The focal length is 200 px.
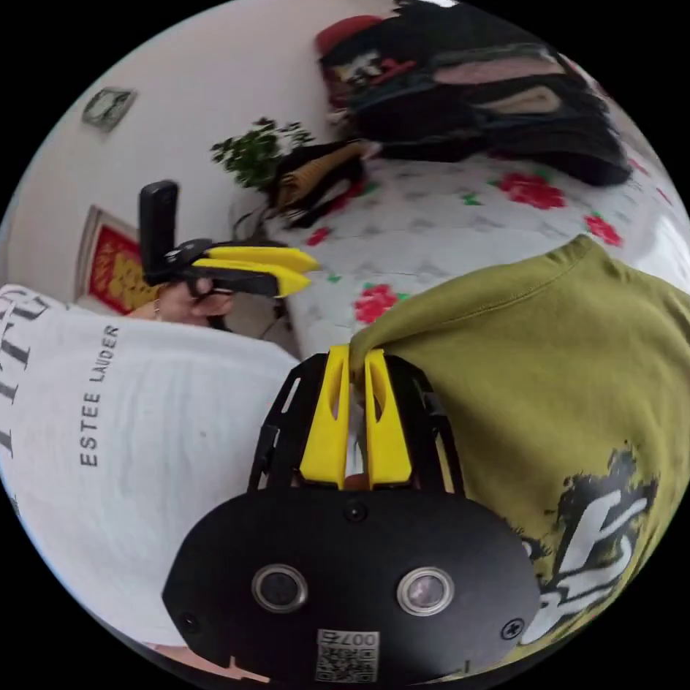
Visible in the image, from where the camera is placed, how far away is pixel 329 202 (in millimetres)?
626

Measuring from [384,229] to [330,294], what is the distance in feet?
0.676

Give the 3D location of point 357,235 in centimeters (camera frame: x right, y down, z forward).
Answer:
(3.2, -28.2, 49.0)

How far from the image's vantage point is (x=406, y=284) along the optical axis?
0.360 m

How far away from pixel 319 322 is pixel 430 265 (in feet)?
0.838

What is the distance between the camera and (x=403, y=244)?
39.6 cm

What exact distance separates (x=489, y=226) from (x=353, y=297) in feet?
1.012

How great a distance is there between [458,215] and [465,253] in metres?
0.109

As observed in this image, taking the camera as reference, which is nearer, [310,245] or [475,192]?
[475,192]

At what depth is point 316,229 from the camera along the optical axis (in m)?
0.620

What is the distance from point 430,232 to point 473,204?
122 mm

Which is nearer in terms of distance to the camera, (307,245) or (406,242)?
(406,242)

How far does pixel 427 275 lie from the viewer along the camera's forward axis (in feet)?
1.115

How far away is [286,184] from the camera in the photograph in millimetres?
536

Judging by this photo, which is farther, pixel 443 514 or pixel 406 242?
pixel 406 242

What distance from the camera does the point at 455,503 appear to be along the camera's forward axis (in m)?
0.041

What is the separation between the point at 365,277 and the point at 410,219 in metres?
0.178

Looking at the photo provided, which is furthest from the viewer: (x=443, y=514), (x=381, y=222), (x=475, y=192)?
(x=381, y=222)

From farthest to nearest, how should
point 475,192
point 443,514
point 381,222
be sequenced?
point 381,222
point 475,192
point 443,514

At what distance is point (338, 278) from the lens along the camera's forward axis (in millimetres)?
467

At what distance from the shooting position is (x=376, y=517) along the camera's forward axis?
0.041 meters

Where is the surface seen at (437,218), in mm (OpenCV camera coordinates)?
(196, -272, 366)

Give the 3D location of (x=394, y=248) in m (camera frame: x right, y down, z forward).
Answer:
(0.105, -0.207, 0.406)
